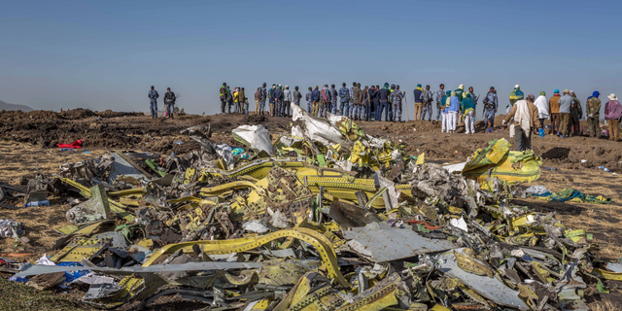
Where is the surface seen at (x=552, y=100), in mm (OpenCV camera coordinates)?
(8817, -2005, 13500)

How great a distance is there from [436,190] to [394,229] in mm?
1430

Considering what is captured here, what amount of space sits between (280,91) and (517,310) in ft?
58.1

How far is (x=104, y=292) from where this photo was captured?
271cm

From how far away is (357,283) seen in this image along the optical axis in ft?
9.06

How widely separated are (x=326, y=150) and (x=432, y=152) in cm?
646

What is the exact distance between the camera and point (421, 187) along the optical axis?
4.62 meters

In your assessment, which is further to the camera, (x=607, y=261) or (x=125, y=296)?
(x=607, y=261)

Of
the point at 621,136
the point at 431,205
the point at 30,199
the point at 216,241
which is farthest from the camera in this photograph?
the point at 621,136

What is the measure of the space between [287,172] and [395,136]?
1127cm

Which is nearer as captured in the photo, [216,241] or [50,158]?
[216,241]

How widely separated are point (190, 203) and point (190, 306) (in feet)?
6.64

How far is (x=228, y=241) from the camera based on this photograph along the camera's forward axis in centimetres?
316

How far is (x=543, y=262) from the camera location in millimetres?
3301

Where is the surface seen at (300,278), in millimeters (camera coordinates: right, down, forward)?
(-70, 846, 2545)

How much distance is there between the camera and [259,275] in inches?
104

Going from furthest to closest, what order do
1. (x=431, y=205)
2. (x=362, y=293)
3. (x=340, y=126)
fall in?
(x=340, y=126)
(x=431, y=205)
(x=362, y=293)

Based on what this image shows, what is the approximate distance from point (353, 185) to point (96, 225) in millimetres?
2881

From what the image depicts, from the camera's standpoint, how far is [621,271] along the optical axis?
3.42m

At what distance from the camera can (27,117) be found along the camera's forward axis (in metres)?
16.9

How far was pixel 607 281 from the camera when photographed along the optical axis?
331 cm

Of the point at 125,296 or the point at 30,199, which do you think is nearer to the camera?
the point at 125,296

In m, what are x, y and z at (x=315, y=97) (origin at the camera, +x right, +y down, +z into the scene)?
(0.22, -2.87, 18.38)
